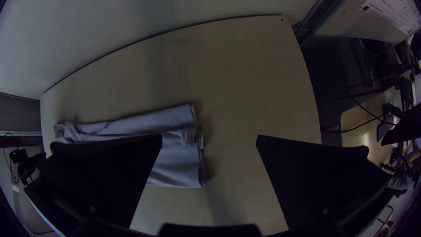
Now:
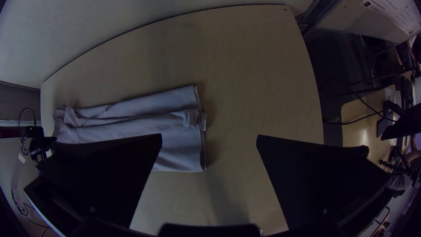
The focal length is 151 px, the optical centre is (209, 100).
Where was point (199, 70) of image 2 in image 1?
[195, 87]
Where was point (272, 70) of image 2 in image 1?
[270, 85]
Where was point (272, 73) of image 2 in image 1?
[269, 88]
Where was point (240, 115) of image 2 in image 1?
[238, 132]
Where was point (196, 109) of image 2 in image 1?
[193, 127]
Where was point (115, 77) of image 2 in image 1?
[112, 94]
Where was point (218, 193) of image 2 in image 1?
[217, 207]
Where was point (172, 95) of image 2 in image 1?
[169, 113]
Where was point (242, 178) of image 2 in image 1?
[240, 192]
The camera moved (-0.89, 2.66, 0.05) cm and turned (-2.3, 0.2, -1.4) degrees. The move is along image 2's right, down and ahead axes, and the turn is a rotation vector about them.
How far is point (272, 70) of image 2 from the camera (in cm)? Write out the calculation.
In image 1: (270, 85)
Lens distortion: too large to triangulate
Depth ≈ 33.9 cm
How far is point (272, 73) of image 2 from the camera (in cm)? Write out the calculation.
In image 1: (269, 88)
Lens distortion: too large to triangulate
Depth ≈ 33.9 cm
